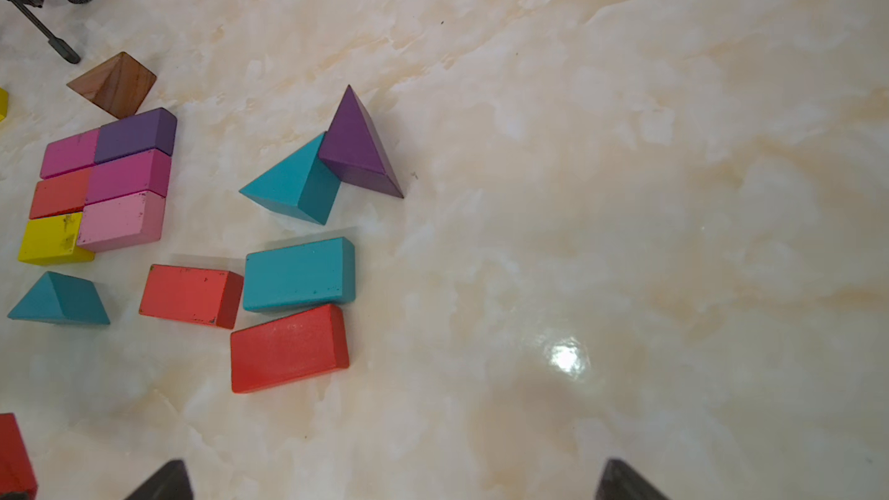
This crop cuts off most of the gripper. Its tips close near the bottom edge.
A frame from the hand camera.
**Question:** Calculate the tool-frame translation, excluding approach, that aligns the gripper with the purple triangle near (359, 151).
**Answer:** 19 mm left, 37 mm up

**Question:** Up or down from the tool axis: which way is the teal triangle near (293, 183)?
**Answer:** up

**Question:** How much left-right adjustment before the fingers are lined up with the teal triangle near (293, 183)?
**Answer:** 53 mm left

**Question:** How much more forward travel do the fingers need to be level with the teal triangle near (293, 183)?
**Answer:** roughly 146 mm

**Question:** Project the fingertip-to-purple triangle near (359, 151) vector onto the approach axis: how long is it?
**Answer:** roughly 146 mm

